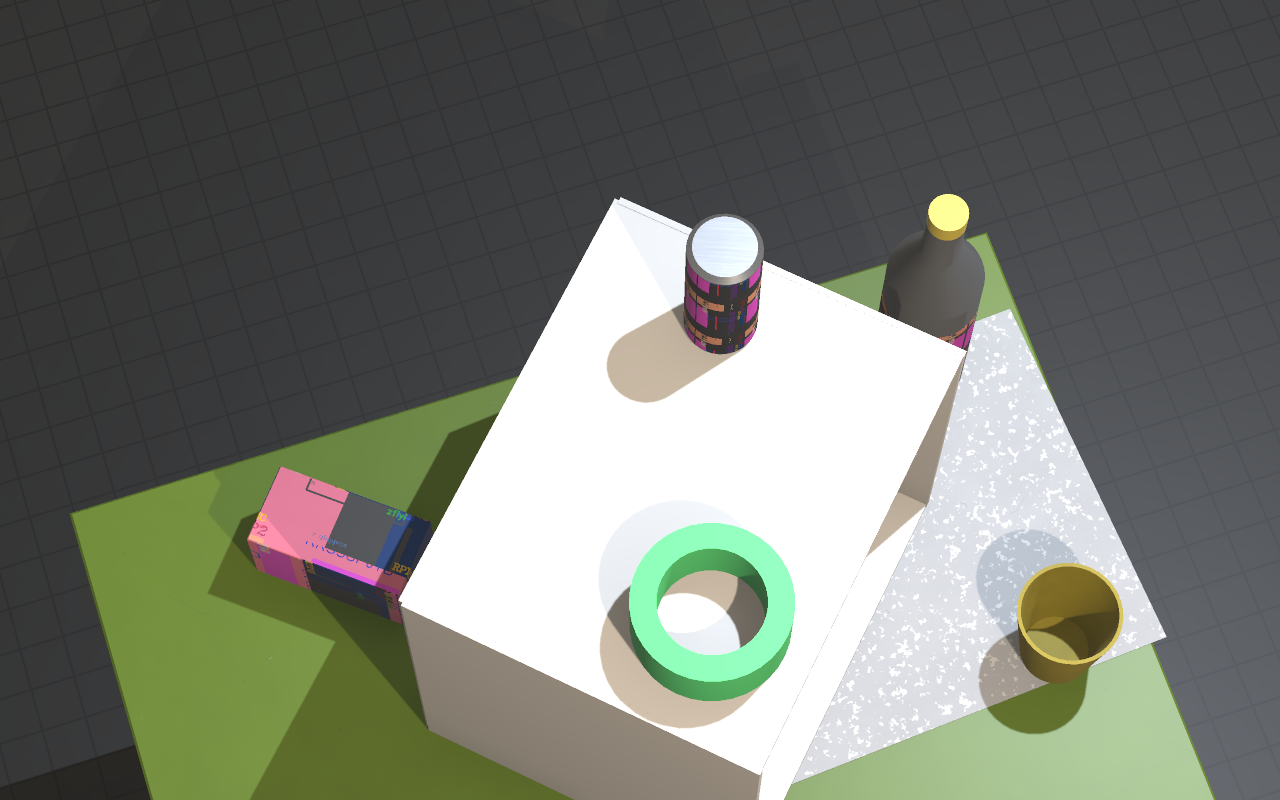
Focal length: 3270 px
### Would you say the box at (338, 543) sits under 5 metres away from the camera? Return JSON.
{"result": true}

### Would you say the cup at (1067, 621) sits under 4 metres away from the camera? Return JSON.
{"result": true}

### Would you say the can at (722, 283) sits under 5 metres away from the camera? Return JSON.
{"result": true}

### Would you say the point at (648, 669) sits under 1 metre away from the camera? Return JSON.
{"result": false}

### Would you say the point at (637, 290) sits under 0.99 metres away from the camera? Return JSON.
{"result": false}

